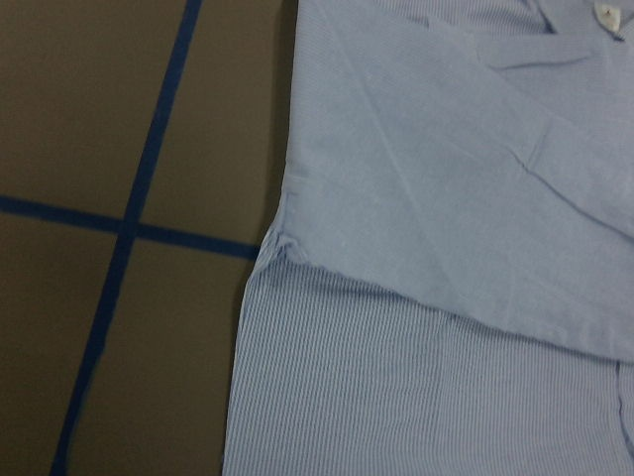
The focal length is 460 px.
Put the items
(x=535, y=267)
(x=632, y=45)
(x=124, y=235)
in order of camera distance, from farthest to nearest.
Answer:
(x=632, y=45)
(x=535, y=267)
(x=124, y=235)

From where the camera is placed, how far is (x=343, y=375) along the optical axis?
0.879ft

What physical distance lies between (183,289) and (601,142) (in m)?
0.309

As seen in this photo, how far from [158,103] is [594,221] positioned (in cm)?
30.4

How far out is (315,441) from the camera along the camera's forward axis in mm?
260

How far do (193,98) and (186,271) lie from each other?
0.350ft

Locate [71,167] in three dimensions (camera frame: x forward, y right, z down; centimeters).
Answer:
(26.2, -14.0, -4.2)

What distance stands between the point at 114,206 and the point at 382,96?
17.8 cm

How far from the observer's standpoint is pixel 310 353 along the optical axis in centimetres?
26.6

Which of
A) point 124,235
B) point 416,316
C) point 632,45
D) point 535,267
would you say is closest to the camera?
point 124,235

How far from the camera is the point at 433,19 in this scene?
12.74 inches

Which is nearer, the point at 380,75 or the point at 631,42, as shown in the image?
the point at 380,75

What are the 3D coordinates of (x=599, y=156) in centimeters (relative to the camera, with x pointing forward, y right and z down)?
(33.3, 20.4, -6.1)

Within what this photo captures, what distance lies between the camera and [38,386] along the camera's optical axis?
240mm

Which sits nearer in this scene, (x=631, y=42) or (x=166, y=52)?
(x=166, y=52)

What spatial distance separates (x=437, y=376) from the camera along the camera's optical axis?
0.281 meters

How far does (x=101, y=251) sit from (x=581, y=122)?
0.335 meters

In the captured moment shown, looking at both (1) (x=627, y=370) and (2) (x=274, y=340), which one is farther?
(1) (x=627, y=370)

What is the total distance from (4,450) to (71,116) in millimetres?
183

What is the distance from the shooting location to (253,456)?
25.2 centimetres

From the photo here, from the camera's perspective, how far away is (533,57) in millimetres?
335

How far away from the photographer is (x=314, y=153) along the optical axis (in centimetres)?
28.2

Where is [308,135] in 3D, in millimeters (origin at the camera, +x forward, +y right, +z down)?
(284, -6, -65)
